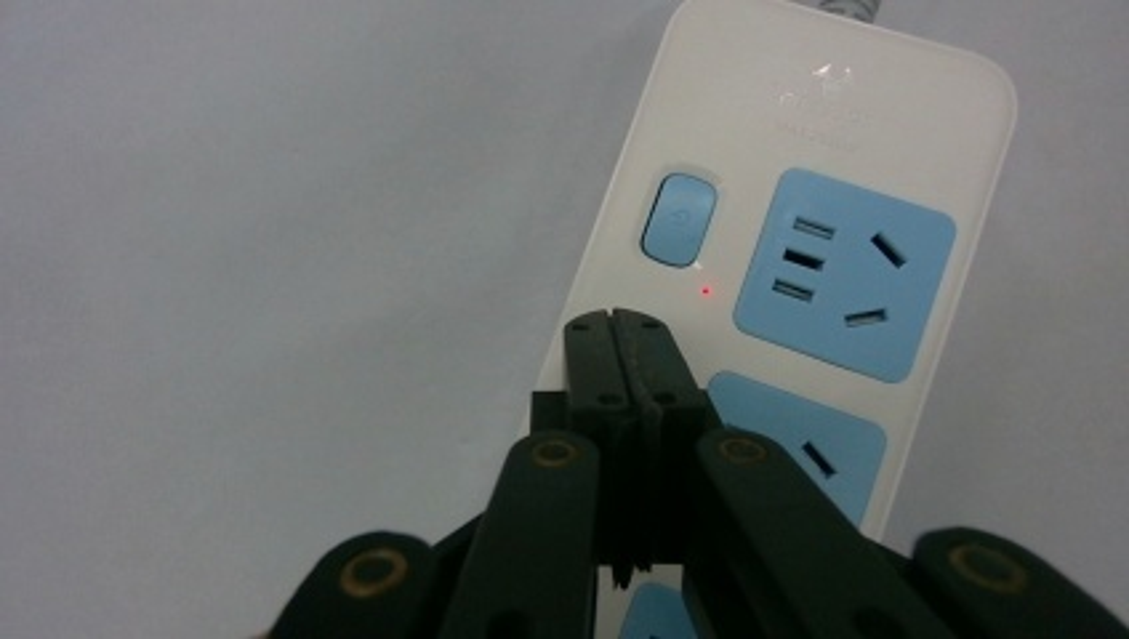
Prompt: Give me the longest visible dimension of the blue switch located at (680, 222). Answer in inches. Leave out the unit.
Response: 0.7

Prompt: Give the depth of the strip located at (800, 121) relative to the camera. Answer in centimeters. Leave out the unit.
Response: 11.4

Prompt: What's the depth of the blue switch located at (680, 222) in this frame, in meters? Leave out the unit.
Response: 0.115

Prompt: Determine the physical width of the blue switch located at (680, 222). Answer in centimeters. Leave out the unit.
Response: 1.2

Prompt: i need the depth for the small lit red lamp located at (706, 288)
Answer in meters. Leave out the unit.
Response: 0.113

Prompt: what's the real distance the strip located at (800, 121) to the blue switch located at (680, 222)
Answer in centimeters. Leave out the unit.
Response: 3.1

